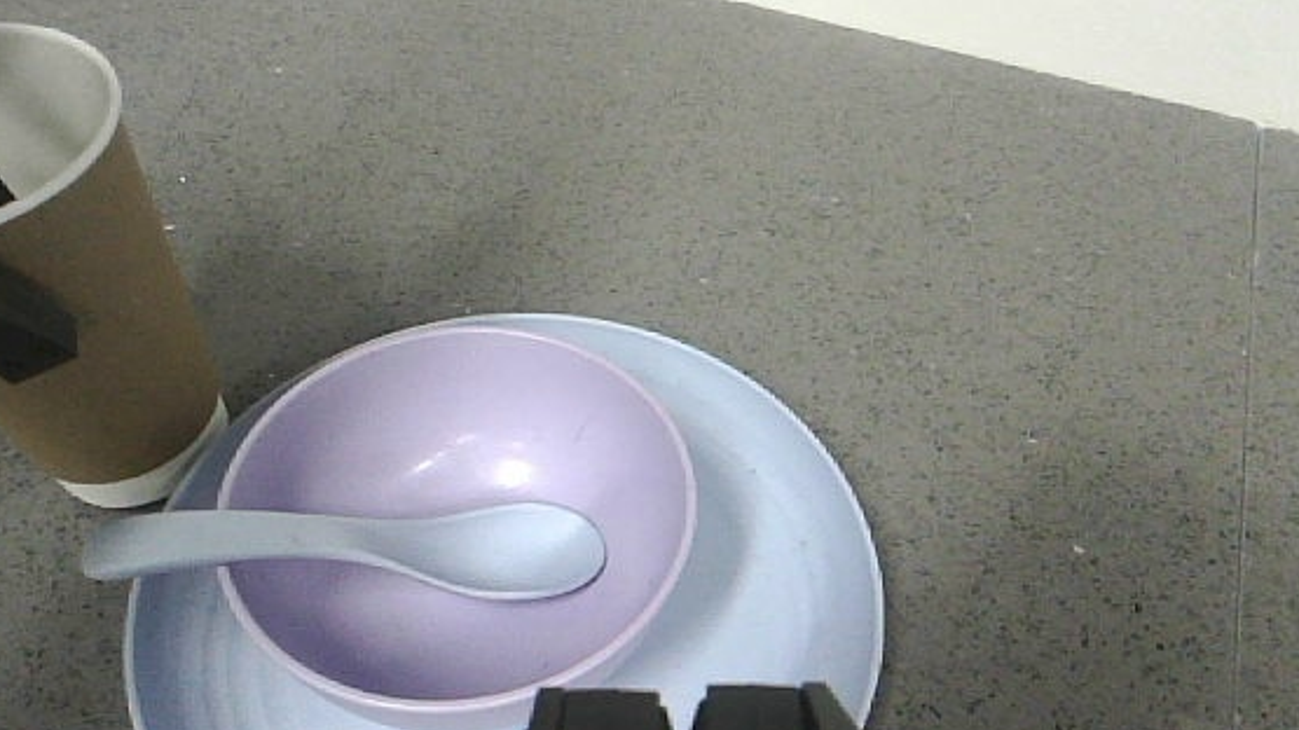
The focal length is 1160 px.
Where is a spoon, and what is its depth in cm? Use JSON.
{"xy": [527, 548], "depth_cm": 37.6}
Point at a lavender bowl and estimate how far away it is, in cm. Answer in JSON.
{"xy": [429, 419], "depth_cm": 38.0}
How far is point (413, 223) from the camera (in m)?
0.49
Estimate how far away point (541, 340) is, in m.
0.37
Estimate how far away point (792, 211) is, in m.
0.51
